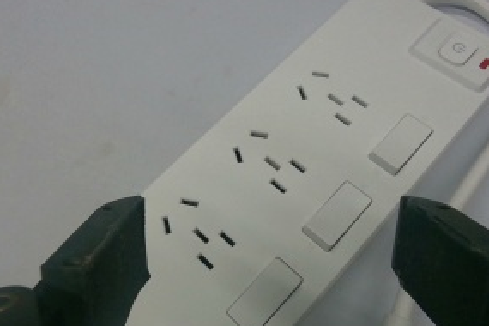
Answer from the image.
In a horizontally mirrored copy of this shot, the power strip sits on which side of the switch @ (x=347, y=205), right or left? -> right
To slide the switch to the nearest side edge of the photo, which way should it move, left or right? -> right
